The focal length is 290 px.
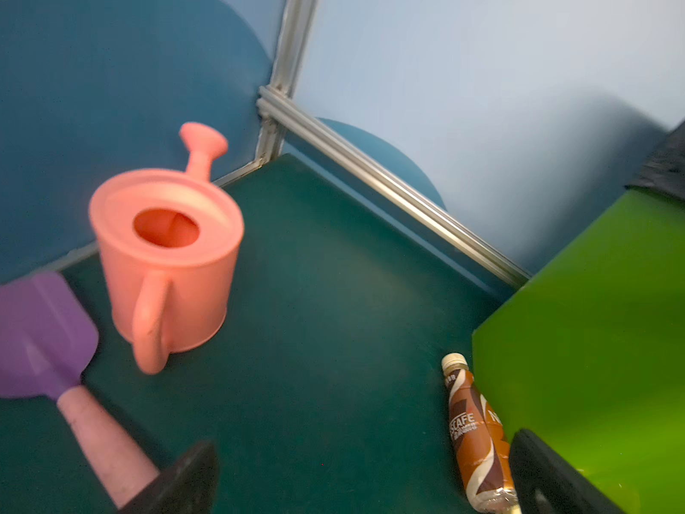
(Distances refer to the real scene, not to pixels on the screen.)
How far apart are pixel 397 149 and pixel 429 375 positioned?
351mm

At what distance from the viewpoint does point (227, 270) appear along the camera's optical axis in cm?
24.1

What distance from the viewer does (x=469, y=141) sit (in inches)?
18.34

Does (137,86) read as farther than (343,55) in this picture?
No

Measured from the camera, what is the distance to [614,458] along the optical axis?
0.723ft

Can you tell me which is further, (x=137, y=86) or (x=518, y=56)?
(x=518, y=56)

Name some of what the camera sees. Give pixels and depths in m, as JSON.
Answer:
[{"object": "brown bottle", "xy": [472, 427], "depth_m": 0.284}]

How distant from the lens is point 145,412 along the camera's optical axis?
0.232 m

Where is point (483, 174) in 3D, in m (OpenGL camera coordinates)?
(0.237, 0.126, -0.481)

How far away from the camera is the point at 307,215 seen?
18.86 inches

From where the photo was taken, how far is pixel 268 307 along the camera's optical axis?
0.339 meters

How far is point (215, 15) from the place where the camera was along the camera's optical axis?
0.368 m

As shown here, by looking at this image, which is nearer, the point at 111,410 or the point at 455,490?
the point at 111,410

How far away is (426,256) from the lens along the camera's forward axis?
21.65 inches

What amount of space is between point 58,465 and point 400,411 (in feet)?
0.951

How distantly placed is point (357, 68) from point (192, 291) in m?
0.416

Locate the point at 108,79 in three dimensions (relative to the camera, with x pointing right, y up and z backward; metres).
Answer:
(-0.212, 0.150, -0.292)

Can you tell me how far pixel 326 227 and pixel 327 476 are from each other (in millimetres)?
326
